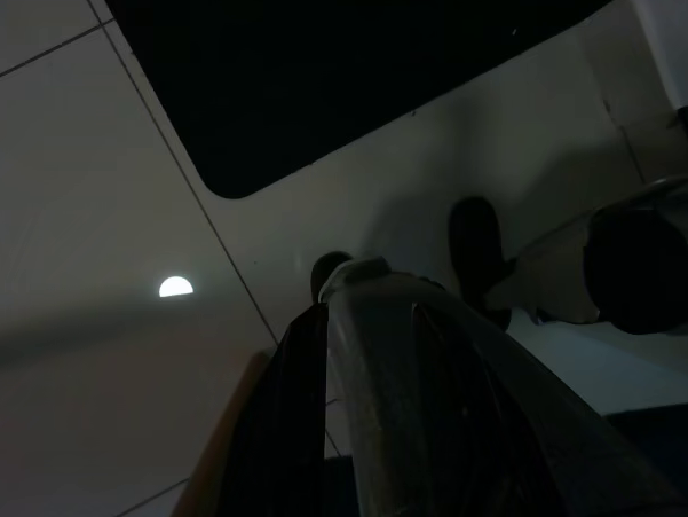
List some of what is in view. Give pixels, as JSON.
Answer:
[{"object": "black mat", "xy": [313, 81]}]

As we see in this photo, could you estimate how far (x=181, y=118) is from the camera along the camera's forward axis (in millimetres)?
608

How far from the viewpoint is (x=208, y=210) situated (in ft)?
2.05

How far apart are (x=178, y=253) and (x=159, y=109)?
18.8cm

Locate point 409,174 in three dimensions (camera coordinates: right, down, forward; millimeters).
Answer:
(87, -112, 630)

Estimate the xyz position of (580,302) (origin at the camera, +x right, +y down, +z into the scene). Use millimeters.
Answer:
(191, 35, 378)

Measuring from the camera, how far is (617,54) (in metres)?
0.59

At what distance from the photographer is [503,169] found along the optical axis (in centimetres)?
64.0

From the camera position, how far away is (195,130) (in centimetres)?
60.9

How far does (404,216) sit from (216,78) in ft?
1.01

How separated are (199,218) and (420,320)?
0.56 meters

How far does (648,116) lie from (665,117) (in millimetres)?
37

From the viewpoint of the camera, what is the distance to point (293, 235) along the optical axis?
0.64m

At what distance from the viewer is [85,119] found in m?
0.60

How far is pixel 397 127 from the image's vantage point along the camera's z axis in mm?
626
